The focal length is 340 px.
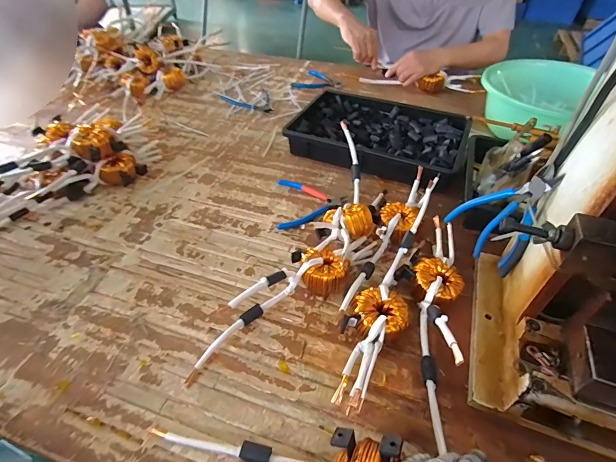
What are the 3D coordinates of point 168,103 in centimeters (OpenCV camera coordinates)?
(-40.5, -37.3, 99.9)

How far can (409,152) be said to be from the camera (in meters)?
0.724

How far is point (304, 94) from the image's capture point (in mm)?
1035

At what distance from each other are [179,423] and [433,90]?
1.037 metres

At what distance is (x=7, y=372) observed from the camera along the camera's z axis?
425mm

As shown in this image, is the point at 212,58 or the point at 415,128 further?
the point at 212,58

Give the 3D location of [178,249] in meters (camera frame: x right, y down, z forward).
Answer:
(-0.218, 0.031, 0.574)

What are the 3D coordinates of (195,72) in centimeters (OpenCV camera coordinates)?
(-37.0, -52.1, 112.6)

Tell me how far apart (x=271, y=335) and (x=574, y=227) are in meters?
0.356

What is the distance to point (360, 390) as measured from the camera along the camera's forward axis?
14.91 inches

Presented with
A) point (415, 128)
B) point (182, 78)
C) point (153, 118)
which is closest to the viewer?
point (415, 128)

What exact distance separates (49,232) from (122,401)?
1.214 ft

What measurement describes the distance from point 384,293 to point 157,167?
57.1cm

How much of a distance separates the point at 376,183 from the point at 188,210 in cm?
37.6

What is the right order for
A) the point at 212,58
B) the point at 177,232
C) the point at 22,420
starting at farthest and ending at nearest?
1. the point at 212,58
2. the point at 177,232
3. the point at 22,420

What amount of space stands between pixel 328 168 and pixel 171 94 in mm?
607

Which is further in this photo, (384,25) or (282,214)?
(384,25)

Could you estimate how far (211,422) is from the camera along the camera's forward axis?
15.22 inches

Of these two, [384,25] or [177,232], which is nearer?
[177,232]

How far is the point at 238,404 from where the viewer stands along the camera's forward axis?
398 mm

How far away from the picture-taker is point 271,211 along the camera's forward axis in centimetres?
64.6

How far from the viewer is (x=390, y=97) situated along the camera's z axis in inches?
40.07

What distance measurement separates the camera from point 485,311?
470 millimetres
